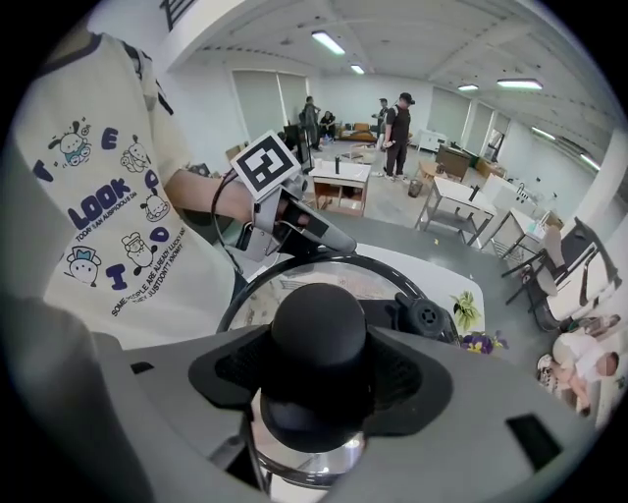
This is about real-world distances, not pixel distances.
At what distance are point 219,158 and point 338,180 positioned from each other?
226.1 cm

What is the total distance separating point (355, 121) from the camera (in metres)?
4.355

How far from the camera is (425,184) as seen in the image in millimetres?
2325

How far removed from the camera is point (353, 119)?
4328 millimetres

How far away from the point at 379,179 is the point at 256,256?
339.4 centimetres

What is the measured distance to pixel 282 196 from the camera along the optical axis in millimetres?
177

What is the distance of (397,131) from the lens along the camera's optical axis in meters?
2.026

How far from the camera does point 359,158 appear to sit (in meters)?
2.913

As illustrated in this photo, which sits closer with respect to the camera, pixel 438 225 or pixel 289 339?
pixel 289 339

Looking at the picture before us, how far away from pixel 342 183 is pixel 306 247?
1.460 m

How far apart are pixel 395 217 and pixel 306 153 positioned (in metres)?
2.930

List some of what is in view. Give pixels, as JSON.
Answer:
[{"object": "black valve", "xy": [432, 317]}]

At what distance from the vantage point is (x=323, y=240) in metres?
0.193

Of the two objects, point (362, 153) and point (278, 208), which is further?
point (362, 153)

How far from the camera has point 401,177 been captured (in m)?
2.816

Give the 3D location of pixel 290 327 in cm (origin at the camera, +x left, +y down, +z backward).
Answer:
(1.8, 4.6, -8.7)

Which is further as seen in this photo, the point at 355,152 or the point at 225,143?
the point at 355,152

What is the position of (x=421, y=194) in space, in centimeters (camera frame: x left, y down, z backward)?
(-199.6, -116.7, -244.2)
